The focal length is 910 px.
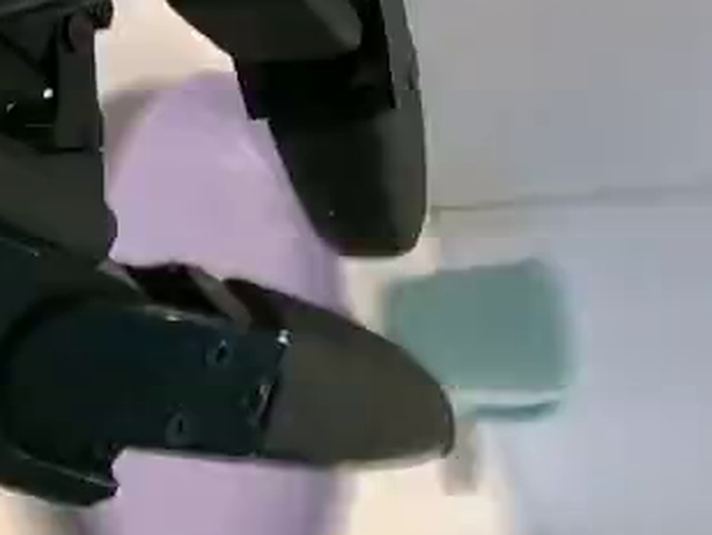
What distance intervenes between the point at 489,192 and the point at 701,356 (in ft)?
0.549

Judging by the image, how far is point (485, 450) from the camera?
70.2 cm

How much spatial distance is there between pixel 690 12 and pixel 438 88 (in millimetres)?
146

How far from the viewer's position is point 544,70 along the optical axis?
0.529 m

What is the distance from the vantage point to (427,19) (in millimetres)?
533

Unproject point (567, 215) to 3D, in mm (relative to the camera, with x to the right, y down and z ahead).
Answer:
(129, -33, 573)

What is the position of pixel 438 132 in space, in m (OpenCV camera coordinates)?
(0.051, -0.085, 0.571)

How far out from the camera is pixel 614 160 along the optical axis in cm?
54.7

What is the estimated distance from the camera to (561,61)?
1.718 ft

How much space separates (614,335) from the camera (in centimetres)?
60.8

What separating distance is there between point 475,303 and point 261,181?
0.526 ft

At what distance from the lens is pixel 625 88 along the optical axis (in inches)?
20.54

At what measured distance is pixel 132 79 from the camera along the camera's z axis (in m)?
0.315

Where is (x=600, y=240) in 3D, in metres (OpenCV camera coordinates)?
(0.149, -0.018, 0.576)

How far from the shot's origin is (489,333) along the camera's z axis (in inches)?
19.27

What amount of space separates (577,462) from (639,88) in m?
0.284

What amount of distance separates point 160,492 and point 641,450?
0.425 meters
